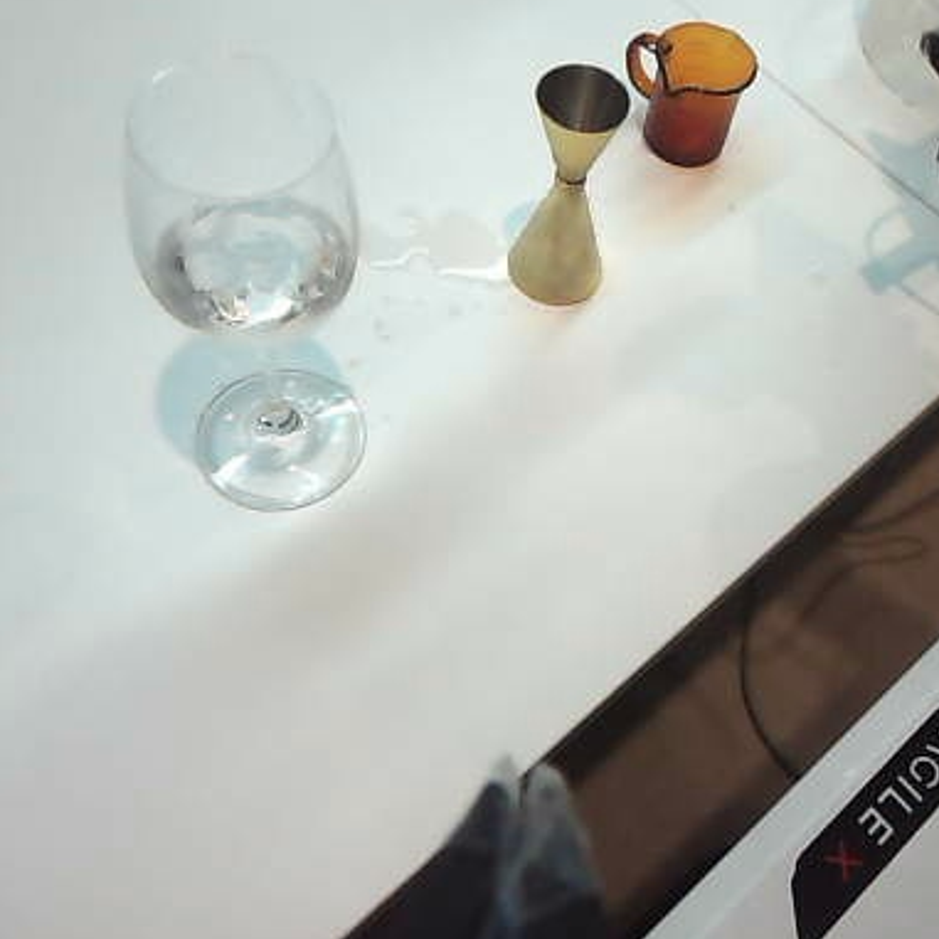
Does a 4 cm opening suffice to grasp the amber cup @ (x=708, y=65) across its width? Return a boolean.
false
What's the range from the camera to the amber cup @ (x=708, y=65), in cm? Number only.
64.1
